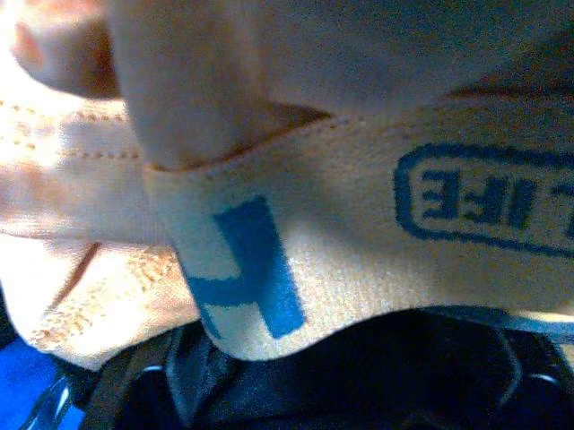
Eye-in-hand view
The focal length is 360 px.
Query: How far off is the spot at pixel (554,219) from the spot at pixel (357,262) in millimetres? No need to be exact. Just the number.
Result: 29
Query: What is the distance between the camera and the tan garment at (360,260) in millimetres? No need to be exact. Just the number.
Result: 60
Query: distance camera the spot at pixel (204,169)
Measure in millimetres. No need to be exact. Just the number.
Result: 53
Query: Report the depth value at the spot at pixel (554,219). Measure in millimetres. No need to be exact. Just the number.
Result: 53
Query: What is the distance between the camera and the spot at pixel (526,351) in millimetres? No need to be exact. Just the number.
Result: 65
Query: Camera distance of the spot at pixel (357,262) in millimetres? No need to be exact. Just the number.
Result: 60
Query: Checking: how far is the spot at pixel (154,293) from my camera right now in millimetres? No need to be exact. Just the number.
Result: 71
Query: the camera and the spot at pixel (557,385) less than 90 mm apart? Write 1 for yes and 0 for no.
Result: 1
